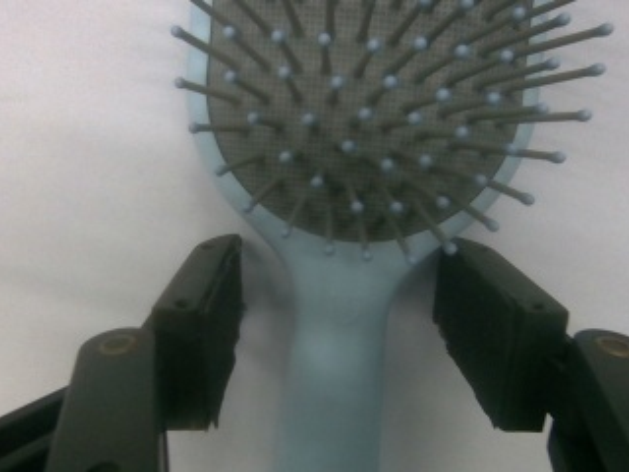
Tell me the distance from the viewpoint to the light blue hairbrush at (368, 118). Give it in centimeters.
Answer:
Looks like 7.5 centimeters.
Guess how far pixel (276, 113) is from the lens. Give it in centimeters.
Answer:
7.6 centimeters from the camera.
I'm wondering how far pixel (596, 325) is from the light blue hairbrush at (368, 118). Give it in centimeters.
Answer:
approx 9.1 centimeters
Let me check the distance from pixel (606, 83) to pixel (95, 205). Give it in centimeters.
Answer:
approx 13.4 centimeters
